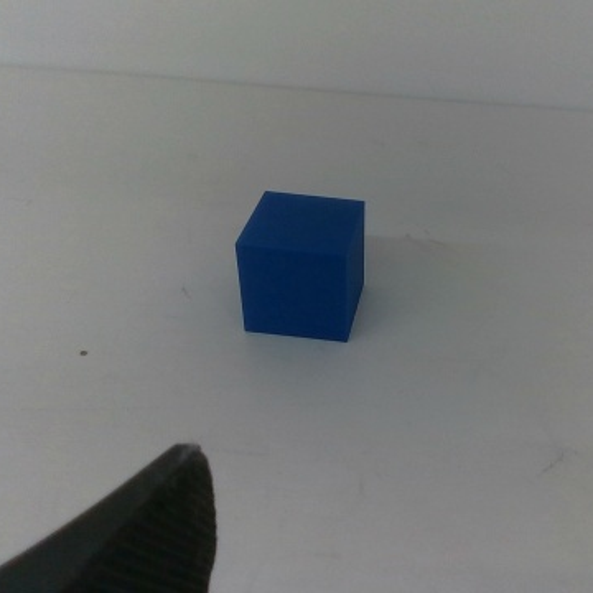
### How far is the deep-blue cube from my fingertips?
About 23.4 cm straight-line.

